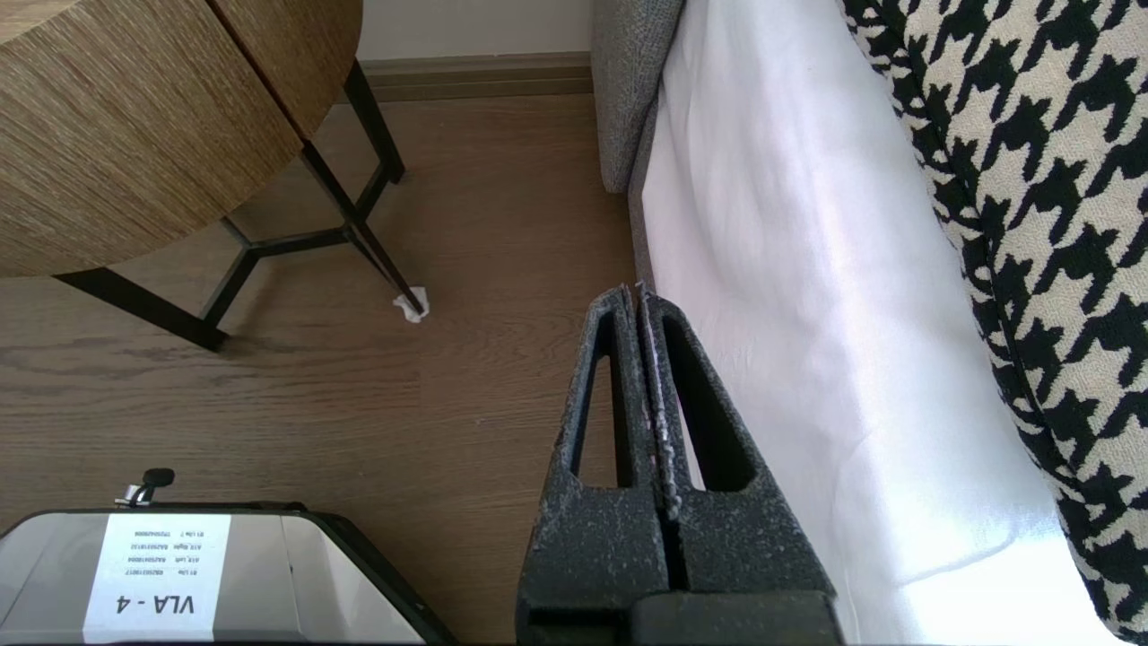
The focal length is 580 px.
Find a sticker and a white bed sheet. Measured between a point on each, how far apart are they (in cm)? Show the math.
Sticker: at (153, 597), depth ≈ 46.0 cm
White bed sheet: at (803, 257), depth ≈ 23.9 cm
Gap across the image ≈ 50.1 cm
Depth gap = 46.0 - 23.9 = 22.1 cm
Straight-line distance = √(gap across the image² + depth gap²) = √(50.1² + 22.1²) = 54.8 cm
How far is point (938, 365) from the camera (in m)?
0.204
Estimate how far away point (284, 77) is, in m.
0.345
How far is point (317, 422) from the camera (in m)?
0.767
